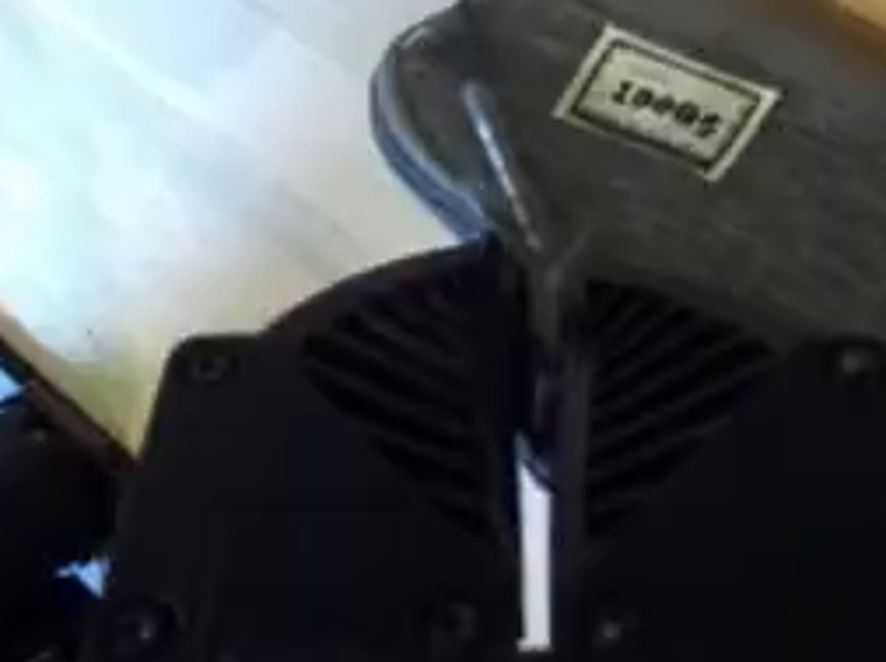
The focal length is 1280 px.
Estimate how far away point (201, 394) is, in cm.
14.1
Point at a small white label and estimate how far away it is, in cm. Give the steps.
Location: (667, 110)
Edges: (579, 66), (754, 139)
Size in the image = sqrt((754 - 579)**2 + (139 - 66)**2) = 190 px
Physical size ~ 3.4 cm
Depth = focal length * physical size / size in the image = 1280 * 3.4 / 190 = 22.9 cm
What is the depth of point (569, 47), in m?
0.234
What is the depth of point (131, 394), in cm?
44.6
